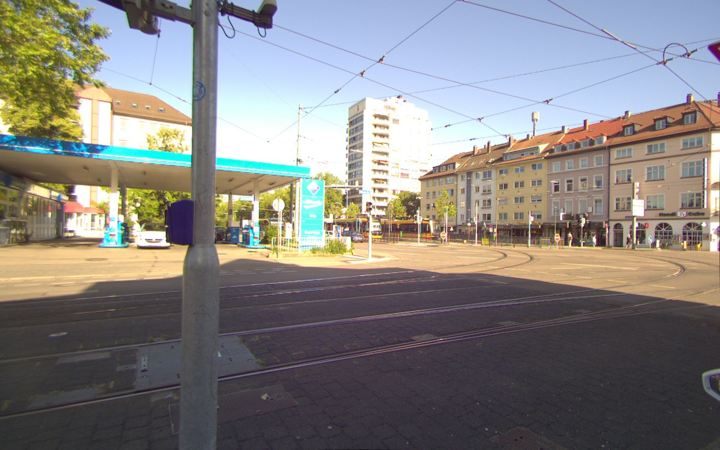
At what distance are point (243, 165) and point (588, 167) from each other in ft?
181

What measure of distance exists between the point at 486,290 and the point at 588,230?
58.4m

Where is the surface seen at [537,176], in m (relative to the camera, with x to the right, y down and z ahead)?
(30.66, -8.71, 64.71)

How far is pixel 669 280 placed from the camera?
10547 millimetres

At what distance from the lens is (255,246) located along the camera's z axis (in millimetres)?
24717

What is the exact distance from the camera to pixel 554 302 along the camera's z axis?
7185 mm

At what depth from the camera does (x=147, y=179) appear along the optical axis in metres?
28.3

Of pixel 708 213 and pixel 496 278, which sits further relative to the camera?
pixel 708 213

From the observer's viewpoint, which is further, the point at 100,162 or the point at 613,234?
the point at 613,234

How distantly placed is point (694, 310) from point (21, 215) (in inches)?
1358

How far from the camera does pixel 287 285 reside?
8.75 meters

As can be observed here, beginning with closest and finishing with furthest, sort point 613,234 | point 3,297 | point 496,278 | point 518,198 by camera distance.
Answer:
point 3,297, point 496,278, point 613,234, point 518,198

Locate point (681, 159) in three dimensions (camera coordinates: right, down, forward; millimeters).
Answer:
(40847, -8441, 47253)

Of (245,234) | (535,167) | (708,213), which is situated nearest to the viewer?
(245,234)

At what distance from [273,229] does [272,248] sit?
17.6 m

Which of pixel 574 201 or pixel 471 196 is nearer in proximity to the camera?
pixel 574 201

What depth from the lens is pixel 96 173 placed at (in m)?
25.4

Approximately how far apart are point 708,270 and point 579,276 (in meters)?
6.69

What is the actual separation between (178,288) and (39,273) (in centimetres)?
702

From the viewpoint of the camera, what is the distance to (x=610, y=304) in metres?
7.02

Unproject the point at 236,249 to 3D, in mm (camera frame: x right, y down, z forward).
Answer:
(-7018, 1188, 20530)

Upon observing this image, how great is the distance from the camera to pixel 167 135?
50.2 meters

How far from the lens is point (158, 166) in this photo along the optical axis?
22.2m
